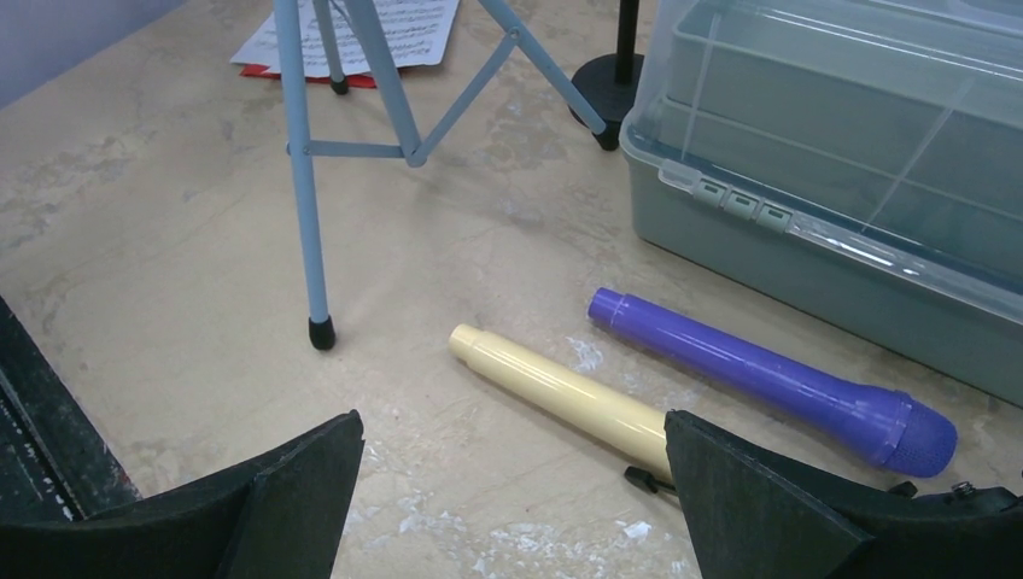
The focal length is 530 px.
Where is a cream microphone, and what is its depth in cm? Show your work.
Position in the image: (615, 419)
Opposite edges: (556, 415), (579, 375)
Size in pixels = sqrt((579 - 556)**2 + (415 - 375)**2) = 46 px
Actual size ~ 3.1 cm
Distance = focal length * actual size / size in pixels = 530 * 3.1 / 46 = 35.7 cm
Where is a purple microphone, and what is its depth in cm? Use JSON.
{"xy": [893, 431], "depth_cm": 30.2}
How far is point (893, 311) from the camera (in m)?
0.326
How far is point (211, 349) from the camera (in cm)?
42.9
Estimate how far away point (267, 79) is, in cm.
61.2
